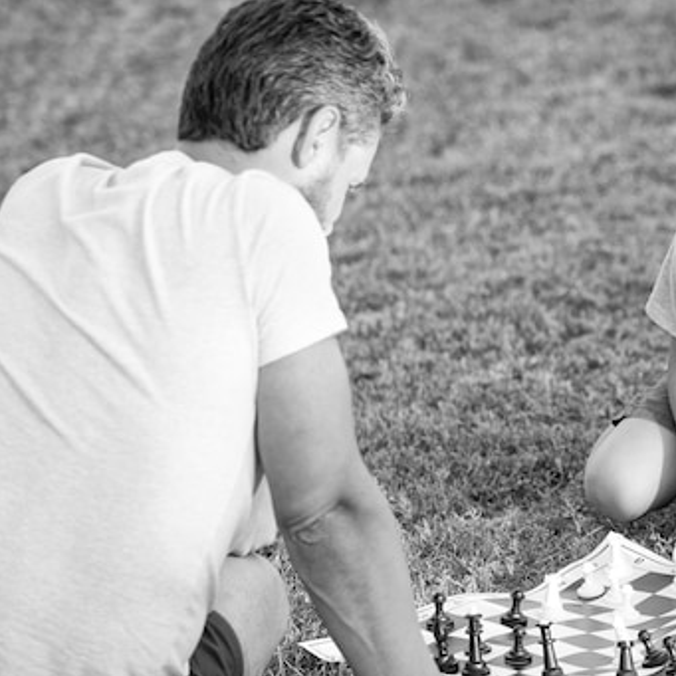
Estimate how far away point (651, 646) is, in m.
3.69
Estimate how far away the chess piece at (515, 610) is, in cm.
390.2
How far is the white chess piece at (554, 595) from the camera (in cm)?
399.6
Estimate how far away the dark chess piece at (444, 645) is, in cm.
371.7
